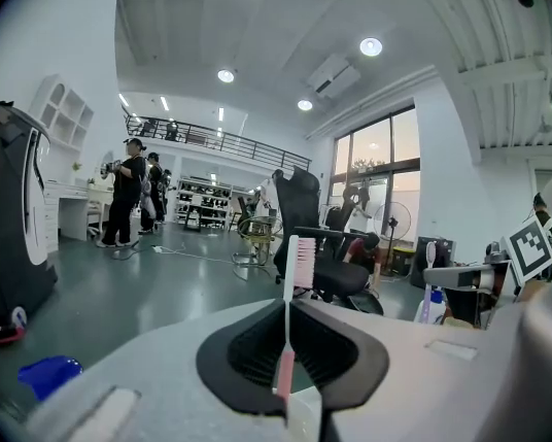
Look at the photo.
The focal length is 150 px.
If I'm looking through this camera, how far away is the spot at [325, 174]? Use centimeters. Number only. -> 539.1
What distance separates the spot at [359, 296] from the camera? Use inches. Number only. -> 53.6
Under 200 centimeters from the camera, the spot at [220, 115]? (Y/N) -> N
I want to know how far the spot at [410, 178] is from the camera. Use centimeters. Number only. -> 298.8
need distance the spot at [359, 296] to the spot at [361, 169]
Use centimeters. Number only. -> 423.3
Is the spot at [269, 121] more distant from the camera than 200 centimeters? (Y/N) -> Y
